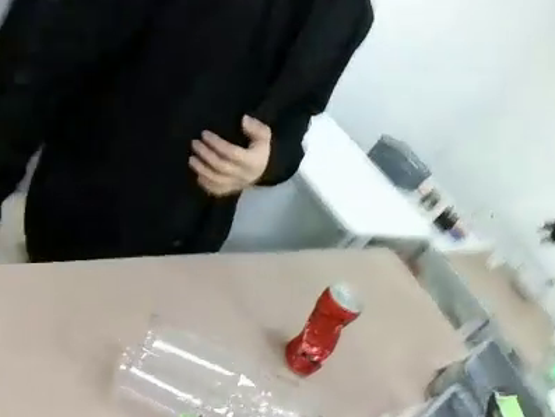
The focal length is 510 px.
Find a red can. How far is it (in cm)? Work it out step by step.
Location: (323, 332)
Opposite edges: (292, 370), (350, 290)
Span in pixels = √((350 - 292)² + (370 - 290)²) = 99 px
Actual span ≈ 12.6 cm
Depth = focal length × actual span / span in pixels = 510 × 12.6 / 99 = 64.9 cm
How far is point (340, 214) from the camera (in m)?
1.19
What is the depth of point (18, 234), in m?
1.54
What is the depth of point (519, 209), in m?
2.96
